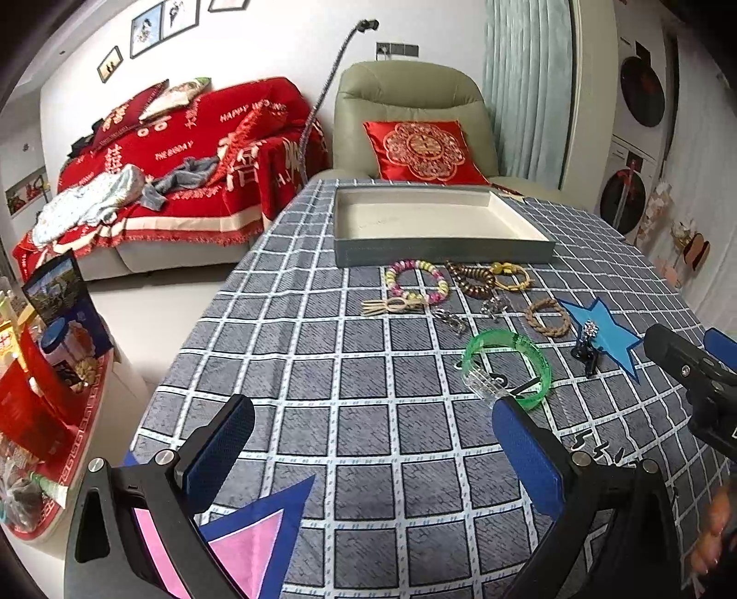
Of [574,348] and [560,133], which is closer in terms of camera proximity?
[574,348]

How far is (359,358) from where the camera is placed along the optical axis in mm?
219

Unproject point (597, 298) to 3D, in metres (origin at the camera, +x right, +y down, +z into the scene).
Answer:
(0.290, -0.021, 0.281)

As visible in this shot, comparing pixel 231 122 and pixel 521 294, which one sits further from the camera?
pixel 231 122

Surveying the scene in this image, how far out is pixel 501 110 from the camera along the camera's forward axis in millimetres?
1118

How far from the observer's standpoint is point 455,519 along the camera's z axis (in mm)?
125

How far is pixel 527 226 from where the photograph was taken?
0.38 metres

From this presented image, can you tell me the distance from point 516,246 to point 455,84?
4.118 feet

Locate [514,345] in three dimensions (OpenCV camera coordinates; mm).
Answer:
(123, 26, 223)

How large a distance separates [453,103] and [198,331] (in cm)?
141.4

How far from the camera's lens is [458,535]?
11.8 cm

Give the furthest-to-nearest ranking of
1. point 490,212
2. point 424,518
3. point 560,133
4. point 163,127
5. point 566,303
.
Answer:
point 163,127, point 560,133, point 490,212, point 566,303, point 424,518

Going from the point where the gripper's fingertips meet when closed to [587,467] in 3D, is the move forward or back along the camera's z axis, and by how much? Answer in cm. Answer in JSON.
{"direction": "back", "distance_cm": 7.6}

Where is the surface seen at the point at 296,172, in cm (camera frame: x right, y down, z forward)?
(-27.9, -53.1, 93.8)

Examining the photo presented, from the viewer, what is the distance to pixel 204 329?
238 millimetres

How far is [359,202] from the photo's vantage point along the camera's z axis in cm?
46.5

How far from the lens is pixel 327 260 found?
33.3 cm

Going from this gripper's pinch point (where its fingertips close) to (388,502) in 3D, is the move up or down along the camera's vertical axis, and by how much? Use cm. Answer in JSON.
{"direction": "down", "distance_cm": 7.2}

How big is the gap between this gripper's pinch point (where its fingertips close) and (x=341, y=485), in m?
0.07

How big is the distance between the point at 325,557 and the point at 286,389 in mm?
122

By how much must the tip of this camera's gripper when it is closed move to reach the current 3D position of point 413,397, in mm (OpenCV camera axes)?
(29, 23, 61)

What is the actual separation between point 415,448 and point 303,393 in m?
0.09

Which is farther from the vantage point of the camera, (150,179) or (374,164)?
(150,179)

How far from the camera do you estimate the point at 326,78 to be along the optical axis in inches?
49.71

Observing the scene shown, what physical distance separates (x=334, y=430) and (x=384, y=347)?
0.08 m

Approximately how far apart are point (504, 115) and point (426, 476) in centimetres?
163.3

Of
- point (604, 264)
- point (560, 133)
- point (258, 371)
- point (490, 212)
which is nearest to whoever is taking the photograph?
point (258, 371)
